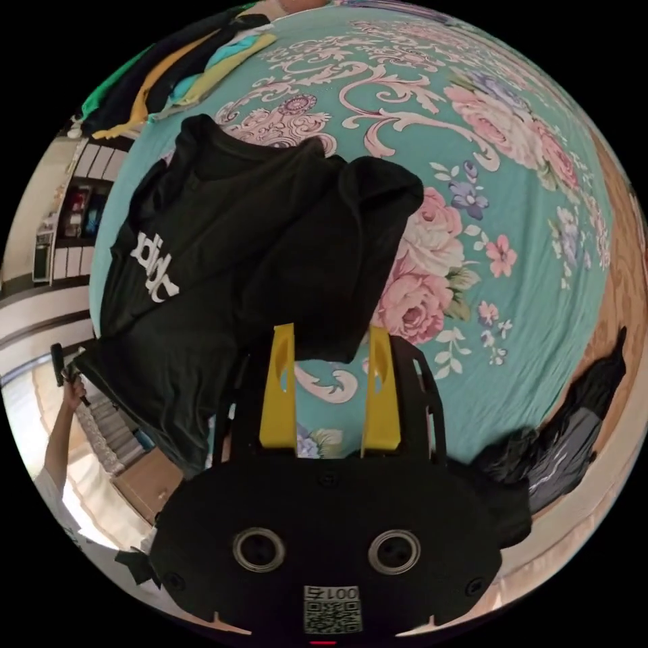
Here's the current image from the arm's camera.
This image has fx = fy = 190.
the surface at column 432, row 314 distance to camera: 0.171 metres
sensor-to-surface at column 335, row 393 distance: 0.209 metres
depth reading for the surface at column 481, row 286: 0.152 metres
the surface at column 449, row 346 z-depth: 0.174 metres
